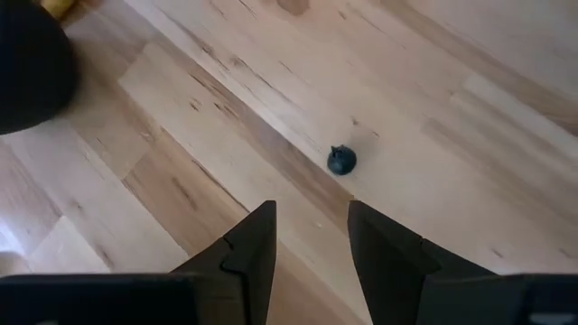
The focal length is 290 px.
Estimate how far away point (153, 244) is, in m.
0.174
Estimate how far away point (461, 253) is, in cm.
14.1
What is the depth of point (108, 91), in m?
0.193
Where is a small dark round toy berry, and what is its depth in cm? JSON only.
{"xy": [341, 161], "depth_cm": 14.6}
